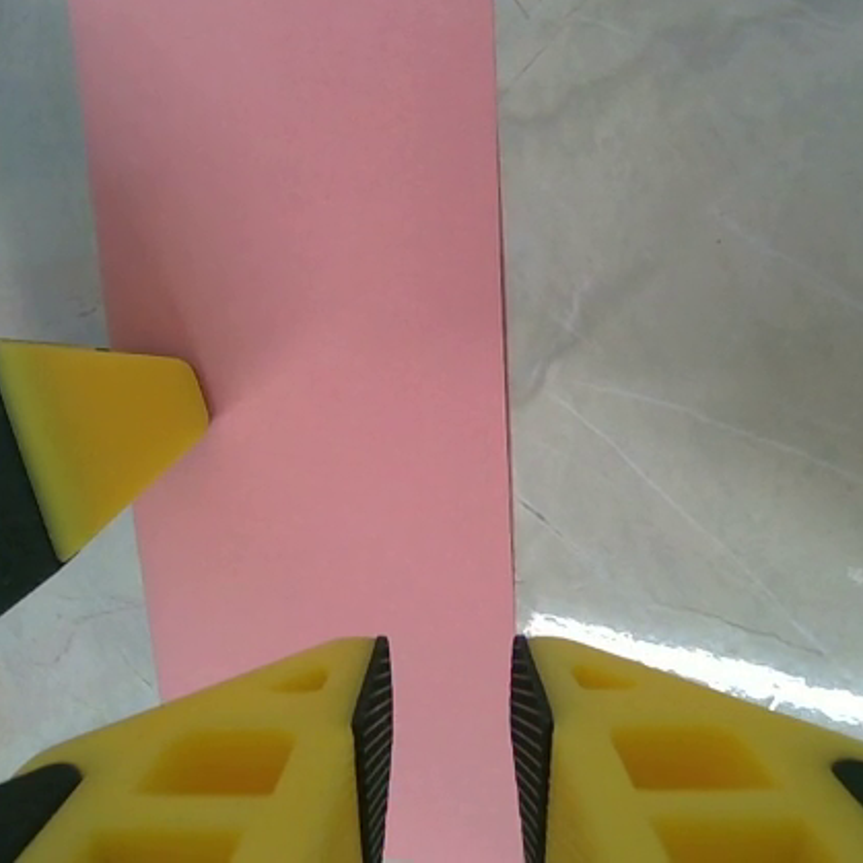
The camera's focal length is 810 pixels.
Input: How far ahead along the tool axis is the paper at [303, 184] from the TCP? Reply in plain English.
Output: About 3.4 inches.
Input: How far to the side of the end effector does the paper at [303, 184] lie? Reply in plain English.
Output: 1.1 inches to the left, more or less.
